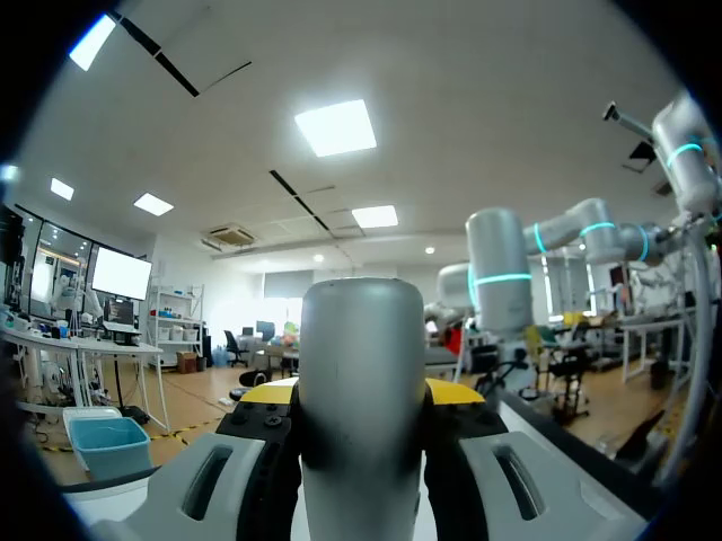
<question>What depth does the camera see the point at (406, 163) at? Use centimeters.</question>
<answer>It's roughly 233.6 centimeters from the lens.</answer>
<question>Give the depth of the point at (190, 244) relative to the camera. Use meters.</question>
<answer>Estimated at 4.031 meters.</answer>
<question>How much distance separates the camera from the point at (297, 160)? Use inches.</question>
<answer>Around 86.8 inches.</answer>
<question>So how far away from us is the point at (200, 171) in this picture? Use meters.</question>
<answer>Maybe 2.049 meters.</answer>
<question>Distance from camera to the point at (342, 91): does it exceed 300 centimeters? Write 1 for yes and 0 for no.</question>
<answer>0</answer>
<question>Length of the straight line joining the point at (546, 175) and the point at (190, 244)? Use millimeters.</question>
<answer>The distance is about 6293 millimeters.</answer>
